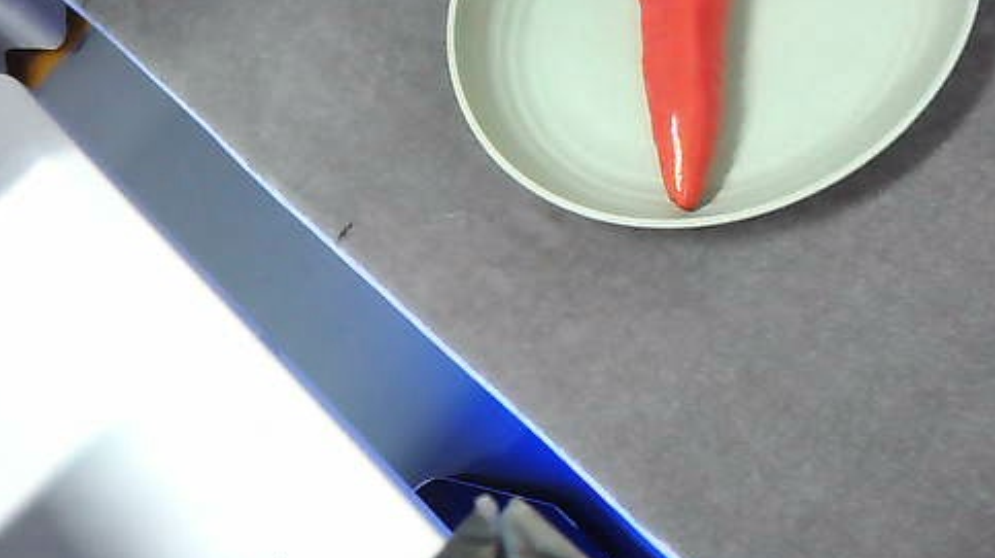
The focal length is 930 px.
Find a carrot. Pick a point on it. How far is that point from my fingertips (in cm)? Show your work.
Where the fingertips would meet: at (501, 530), depth ~ 13.4 cm
Carrot: at (684, 13), depth ~ 33.9 cm
Ahead = object depth - fingertip depth = 33.9 - 13.4 = 20.5 cm
Right of the fingertips ~ 6.6 cm
Down from the fingertips ~ -14.9 cm
Distance = sqrt(ahead**2 + right**2 + down**2) = sqrt(20.5**2 + 6.6**2 + (-14.9)**2) = 26.2 cm
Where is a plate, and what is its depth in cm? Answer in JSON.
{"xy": [858, 46], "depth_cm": 34.6}
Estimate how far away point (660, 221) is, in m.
0.335
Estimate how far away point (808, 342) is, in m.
0.325
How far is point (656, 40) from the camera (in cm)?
34.6
